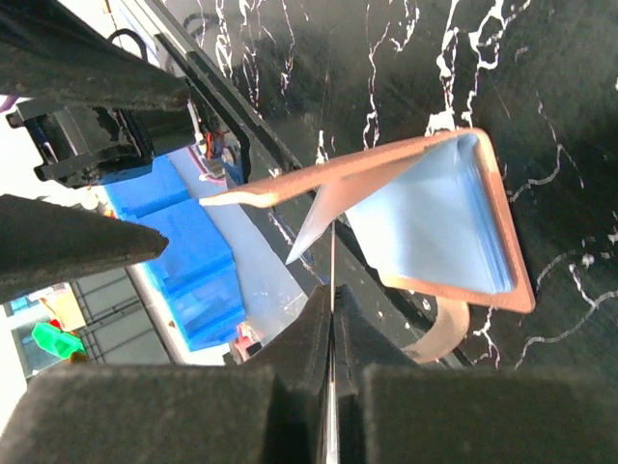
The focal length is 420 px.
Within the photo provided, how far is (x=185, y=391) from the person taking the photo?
0.107ft

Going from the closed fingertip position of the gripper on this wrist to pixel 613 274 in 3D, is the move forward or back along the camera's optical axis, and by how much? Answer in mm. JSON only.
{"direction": "back", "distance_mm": 22}

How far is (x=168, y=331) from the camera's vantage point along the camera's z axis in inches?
87.19

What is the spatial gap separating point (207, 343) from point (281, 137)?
1.703ft

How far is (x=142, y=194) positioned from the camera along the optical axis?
672 mm

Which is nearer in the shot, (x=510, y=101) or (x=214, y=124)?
(x=510, y=101)

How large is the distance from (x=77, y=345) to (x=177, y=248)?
196.6cm

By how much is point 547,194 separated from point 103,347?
243.0 cm

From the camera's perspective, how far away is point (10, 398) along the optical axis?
2.359m

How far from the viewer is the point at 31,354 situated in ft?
8.144

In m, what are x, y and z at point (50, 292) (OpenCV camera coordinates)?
(-1.404, 0.330, 2.368)

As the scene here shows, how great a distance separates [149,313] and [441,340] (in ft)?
7.701

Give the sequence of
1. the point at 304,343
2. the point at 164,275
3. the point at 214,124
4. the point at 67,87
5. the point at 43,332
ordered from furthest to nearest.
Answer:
the point at 43,332 > the point at 164,275 > the point at 214,124 > the point at 67,87 > the point at 304,343

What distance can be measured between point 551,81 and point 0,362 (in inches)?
120.42

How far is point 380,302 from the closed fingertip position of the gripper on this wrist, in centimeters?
14.7

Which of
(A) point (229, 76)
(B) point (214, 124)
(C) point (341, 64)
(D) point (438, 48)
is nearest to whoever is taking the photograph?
(D) point (438, 48)

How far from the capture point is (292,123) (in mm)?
279

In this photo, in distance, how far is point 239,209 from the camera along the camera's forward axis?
1.575 feet

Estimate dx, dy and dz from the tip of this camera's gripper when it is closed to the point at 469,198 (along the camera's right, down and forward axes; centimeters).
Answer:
(5.2, -3.3, 0.5)

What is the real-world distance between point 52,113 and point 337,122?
10.15 inches

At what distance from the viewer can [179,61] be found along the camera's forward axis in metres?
0.432

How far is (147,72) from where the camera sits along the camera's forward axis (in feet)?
0.427

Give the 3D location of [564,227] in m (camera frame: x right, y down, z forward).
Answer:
(0.087, -0.001, 0.136)

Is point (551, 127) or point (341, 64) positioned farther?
point (341, 64)

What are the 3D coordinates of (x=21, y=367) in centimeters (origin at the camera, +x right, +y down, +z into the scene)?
(-161.4, 76.6, 244.9)

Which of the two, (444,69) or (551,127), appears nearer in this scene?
(551,127)

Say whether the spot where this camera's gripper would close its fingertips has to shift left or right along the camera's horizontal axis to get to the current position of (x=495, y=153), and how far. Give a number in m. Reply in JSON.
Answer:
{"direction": "right", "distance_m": 0.059}
